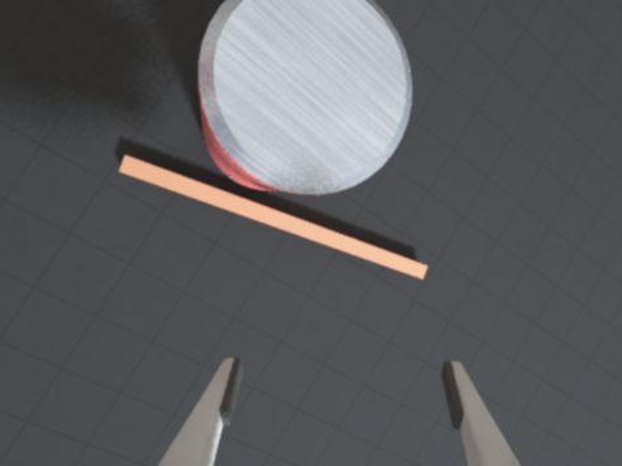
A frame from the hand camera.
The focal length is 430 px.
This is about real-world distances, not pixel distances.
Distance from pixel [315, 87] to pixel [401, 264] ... 15.4 cm
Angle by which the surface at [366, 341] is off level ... 0°
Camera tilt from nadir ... 14°
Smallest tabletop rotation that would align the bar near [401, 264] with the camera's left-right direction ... 21°
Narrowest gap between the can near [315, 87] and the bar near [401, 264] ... 0.7 cm
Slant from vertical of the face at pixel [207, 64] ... 47°
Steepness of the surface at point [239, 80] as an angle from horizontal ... 0°
